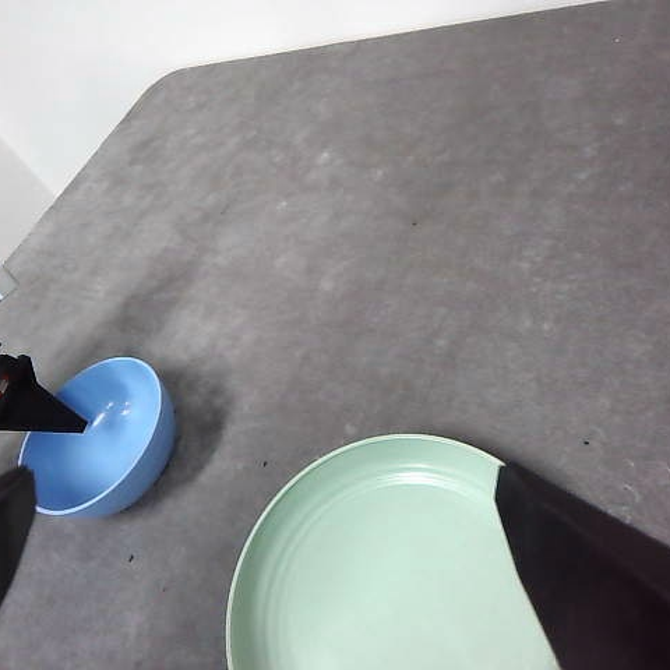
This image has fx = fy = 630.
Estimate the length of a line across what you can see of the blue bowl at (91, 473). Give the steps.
True size ≈ 12.8 cm
Edges: (51, 514), (153, 371)
Size in the image = √((153 − 51)² + (514 − 371)²) = 176 px
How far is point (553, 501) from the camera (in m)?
0.10
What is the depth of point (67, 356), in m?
0.66
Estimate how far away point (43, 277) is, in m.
0.79
